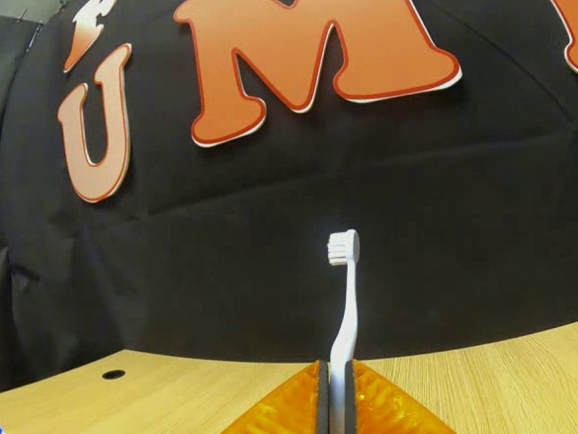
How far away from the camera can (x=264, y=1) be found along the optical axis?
1.157ft

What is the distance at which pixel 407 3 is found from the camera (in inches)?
11.41

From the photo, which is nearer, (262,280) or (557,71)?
(557,71)

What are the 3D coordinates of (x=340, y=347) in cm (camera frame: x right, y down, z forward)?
(2.4, 7.3, 14.3)

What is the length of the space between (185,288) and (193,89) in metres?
0.374

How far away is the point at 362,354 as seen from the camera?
44.6 cm

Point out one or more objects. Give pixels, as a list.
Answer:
- toothbrush (351,316)

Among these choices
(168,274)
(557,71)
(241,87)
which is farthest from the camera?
(168,274)

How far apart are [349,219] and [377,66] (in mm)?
222

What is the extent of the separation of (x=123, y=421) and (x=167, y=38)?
685 millimetres

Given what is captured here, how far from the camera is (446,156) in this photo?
333mm

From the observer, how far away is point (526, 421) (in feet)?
0.580

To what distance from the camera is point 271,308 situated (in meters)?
0.480

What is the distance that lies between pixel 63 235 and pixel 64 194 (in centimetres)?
12.4

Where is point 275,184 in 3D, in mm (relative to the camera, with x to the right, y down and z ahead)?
(-19, -49, 421)

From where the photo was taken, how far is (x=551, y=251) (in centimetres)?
30.4

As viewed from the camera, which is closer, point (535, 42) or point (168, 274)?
point (535, 42)

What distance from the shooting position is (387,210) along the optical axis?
1.234 ft
